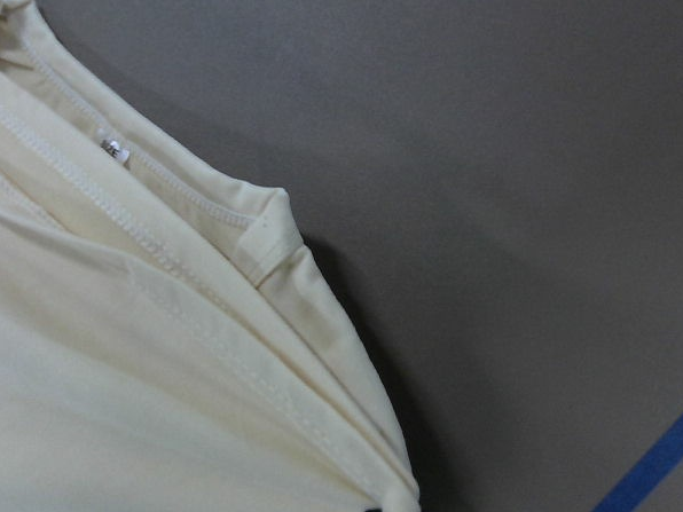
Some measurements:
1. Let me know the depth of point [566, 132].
Depth: 193 millimeters.
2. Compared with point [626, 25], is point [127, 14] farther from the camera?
Yes
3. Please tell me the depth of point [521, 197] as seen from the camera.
Depth: 196 millimeters.
